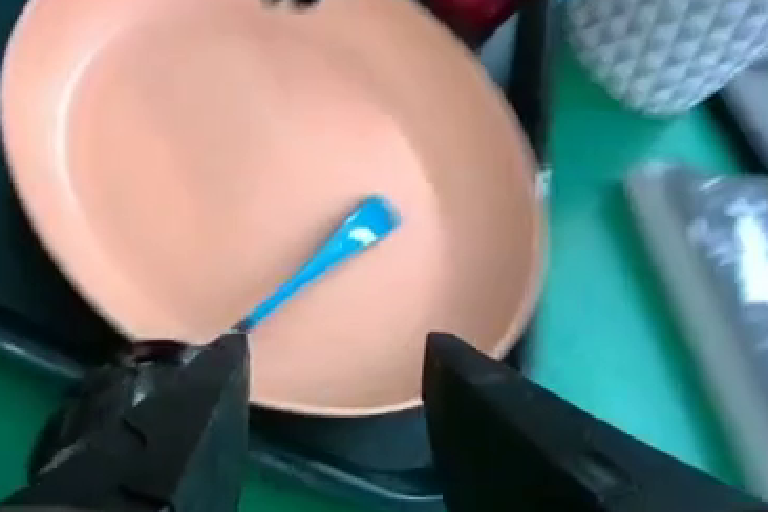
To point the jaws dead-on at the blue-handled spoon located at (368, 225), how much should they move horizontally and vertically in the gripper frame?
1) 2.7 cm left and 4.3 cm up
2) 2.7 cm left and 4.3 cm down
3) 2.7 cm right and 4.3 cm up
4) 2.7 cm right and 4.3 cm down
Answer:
4
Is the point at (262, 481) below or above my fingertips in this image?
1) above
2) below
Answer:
2
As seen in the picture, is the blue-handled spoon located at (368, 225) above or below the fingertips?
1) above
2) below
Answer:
1
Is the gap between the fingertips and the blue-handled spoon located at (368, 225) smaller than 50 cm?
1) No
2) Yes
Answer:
2
